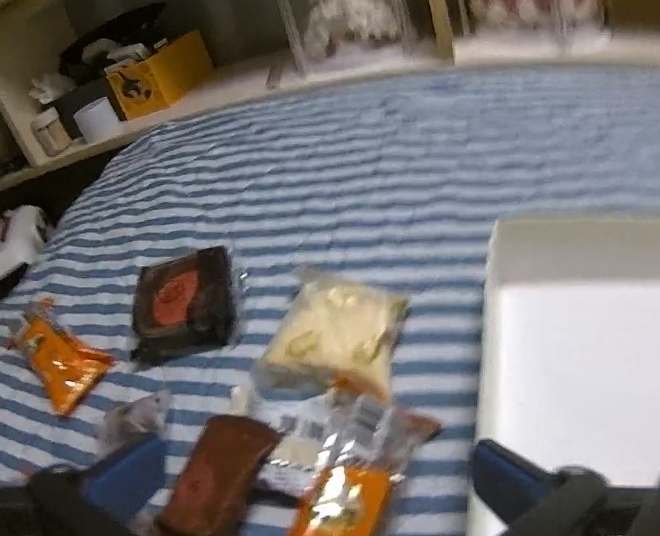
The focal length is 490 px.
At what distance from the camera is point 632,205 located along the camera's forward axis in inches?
12.47

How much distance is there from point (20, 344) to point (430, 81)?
48.7cm

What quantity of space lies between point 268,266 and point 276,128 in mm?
216

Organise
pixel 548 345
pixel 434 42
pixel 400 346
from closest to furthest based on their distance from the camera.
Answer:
pixel 548 345 < pixel 400 346 < pixel 434 42

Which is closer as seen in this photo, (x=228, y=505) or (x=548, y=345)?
(x=228, y=505)

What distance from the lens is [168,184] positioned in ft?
1.603

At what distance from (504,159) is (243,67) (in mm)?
543

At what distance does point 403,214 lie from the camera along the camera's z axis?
0.374 m

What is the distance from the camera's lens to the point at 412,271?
33.3cm

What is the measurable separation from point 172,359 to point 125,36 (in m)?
0.669

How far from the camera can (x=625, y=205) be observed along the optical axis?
12.58 inches

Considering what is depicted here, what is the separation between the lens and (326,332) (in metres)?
0.281

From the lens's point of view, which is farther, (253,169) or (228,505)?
(253,169)

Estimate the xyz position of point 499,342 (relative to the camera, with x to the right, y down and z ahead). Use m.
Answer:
(0.101, 0.042, 0.278)

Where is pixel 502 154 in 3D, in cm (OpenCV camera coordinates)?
(14.7, -9.9, 39.7)

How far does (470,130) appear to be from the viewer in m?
0.434

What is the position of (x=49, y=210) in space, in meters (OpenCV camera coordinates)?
(-0.543, -0.126, 0.848)

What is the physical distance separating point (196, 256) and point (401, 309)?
6.07 inches

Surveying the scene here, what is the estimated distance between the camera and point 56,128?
746 mm

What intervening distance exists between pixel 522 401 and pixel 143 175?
0.459 meters

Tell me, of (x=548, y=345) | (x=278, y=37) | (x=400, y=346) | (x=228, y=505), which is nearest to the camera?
(x=228, y=505)

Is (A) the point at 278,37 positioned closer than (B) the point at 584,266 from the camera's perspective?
No

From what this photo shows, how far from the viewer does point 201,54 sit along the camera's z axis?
80.1 centimetres
